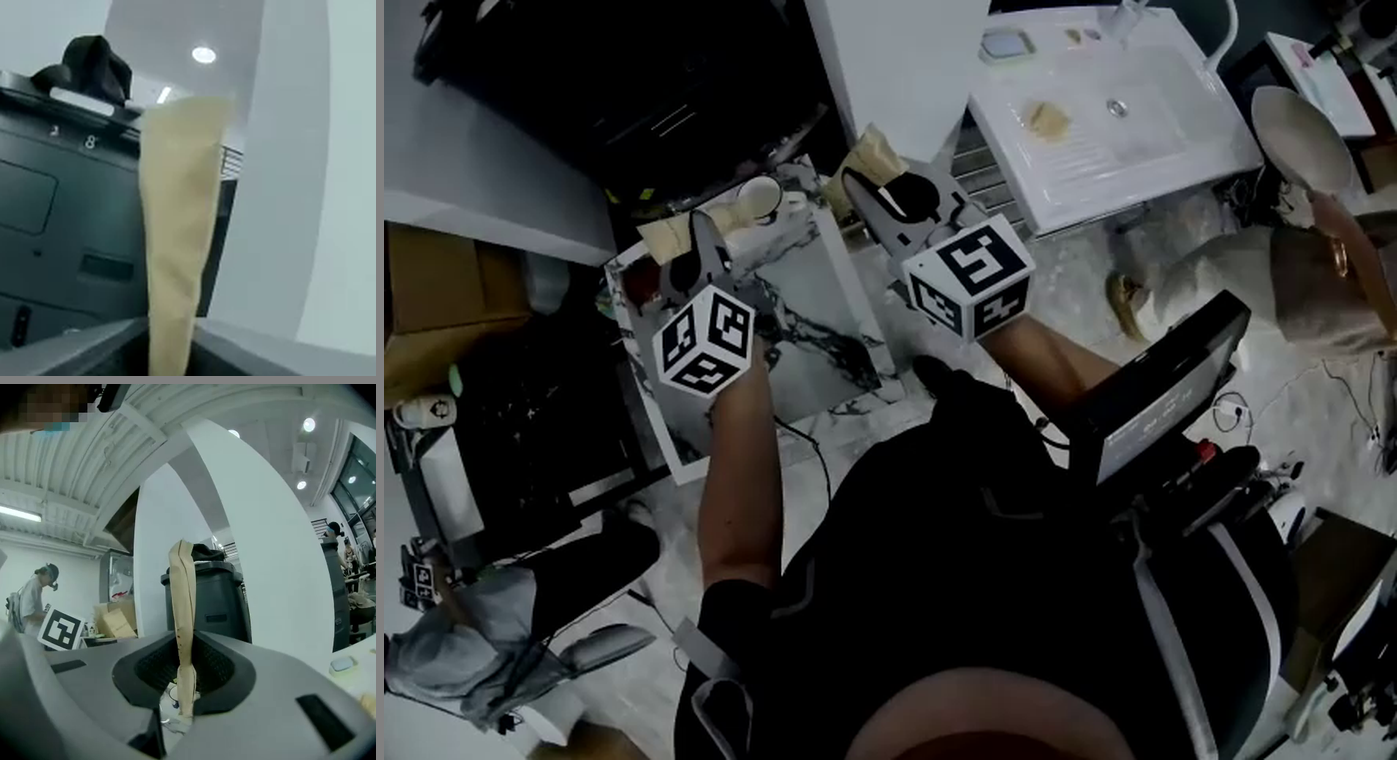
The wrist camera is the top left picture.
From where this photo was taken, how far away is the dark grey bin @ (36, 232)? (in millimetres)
471 mm
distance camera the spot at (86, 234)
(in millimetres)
514 mm
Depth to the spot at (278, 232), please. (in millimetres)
392 mm
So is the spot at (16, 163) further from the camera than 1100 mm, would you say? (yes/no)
No
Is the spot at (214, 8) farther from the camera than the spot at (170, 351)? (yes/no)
Yes
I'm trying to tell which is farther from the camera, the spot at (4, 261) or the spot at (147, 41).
The spot at (147, 41)
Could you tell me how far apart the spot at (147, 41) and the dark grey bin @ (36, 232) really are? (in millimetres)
5317 mm
